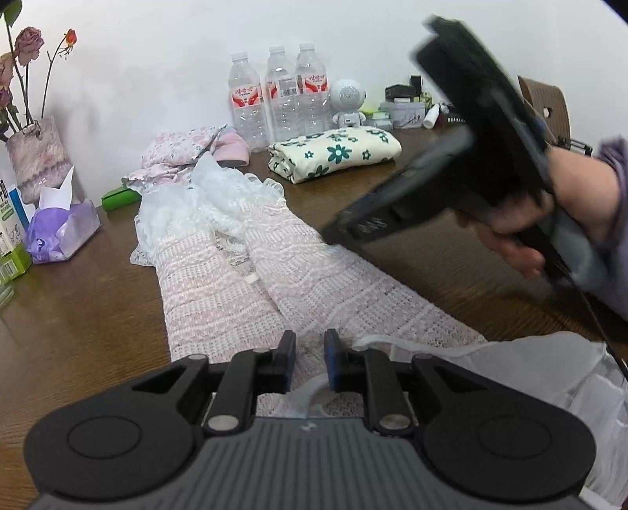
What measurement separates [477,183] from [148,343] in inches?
9.45

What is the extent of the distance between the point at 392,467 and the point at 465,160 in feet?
0.465

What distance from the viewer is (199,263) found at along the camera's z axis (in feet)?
0.737

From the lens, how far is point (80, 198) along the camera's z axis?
506 mm

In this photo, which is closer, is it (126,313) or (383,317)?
(383,317)

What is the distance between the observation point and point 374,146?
408mm

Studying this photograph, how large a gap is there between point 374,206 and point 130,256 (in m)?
0.285

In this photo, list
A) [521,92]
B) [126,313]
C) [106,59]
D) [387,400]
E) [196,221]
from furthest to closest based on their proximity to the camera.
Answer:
[521,92]
[106,59]
[196,221]
[126,313]
[387,400]

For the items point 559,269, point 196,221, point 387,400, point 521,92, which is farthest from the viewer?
point 521,92

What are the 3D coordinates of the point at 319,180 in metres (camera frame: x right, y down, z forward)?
(0.009, -0.121, 0.398)

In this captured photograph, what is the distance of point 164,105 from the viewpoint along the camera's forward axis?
1.629ft

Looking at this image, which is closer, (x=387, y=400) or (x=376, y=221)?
(x=387, y=400)

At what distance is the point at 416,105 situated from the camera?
2.077 ft

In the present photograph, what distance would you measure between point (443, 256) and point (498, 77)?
0.153 meters

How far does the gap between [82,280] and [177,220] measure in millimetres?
154

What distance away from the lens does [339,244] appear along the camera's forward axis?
0.235 meters

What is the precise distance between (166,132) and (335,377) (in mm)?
621

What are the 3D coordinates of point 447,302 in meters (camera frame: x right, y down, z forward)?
(0.094, 0.024, 0.191)

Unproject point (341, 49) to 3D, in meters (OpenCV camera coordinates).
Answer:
(0.067, -0.521, 0.562)

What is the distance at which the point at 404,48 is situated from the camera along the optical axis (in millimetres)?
602

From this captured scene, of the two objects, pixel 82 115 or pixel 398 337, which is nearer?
pixel 398 337

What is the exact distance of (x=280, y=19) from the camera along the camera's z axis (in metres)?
0.474

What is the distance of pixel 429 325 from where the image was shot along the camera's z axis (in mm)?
163
